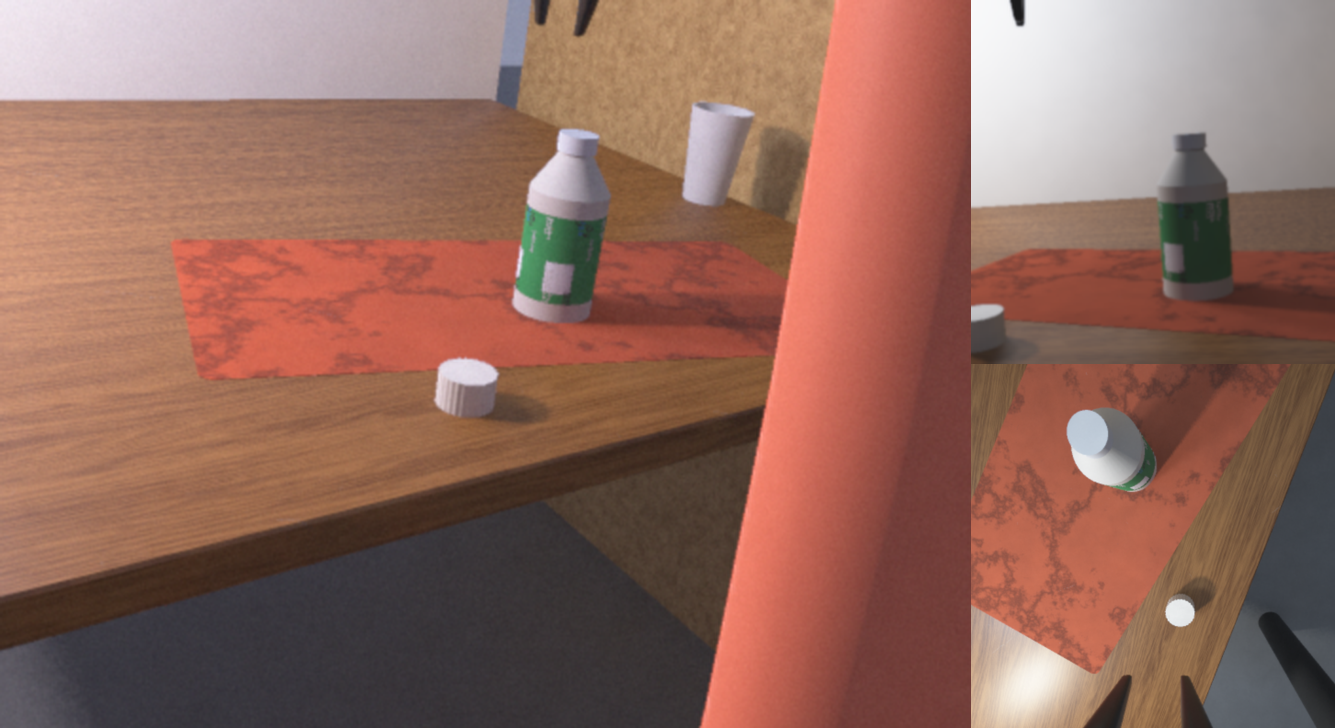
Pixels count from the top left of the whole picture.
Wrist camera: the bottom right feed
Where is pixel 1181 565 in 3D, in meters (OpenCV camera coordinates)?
(0.039, 0.027, 0.349)

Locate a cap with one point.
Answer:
(1179, 611)

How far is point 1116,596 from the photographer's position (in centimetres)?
36.7

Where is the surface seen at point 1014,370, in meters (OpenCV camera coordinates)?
(-0.161, -0.205, 0.348)

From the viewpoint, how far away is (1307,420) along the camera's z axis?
0.305m

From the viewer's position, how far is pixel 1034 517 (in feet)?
1.210

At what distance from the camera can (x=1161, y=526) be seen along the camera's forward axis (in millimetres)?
345

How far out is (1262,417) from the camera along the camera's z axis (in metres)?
0.312

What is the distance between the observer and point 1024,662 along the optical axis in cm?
40.3

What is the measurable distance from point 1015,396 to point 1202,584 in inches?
12.76

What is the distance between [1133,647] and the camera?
374 millimetres

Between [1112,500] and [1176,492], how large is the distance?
0.083 metres

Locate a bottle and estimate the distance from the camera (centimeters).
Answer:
(1111, 449), 21.9 centimeters

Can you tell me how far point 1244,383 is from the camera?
310 mm

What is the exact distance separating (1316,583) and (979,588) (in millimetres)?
1021

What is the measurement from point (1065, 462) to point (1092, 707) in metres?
0.353
